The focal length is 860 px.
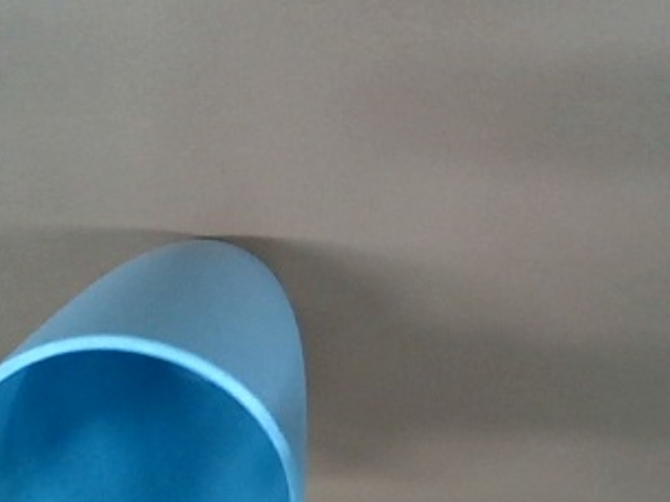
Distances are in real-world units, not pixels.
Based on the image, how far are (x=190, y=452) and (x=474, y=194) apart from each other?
11.9 centimetres

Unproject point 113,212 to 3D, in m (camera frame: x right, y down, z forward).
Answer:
(-0.071, -0.012, 0.276)

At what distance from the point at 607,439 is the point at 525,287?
6.4 cm

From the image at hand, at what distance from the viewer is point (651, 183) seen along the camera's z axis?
0.856ft

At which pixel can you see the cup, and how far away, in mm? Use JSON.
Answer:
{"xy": [126, 456], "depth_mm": 253}

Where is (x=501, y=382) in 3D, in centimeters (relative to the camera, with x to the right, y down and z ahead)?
(5.6, 4.4, 28.6)

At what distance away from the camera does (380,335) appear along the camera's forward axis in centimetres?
28.4

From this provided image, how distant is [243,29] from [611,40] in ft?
0.356

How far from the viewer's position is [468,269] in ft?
0.899

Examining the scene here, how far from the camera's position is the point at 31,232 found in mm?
280

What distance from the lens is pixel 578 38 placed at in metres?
0.248

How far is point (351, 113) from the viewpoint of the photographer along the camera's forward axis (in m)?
0.260

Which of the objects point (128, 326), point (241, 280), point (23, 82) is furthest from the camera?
point (23, 82)

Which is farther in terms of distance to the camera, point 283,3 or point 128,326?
point 283,3

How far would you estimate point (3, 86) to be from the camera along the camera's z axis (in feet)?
0.867

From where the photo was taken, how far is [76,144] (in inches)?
10.59

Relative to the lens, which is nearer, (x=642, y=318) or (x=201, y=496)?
(x=201, y=496)

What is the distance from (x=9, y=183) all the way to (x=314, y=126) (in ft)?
0.326
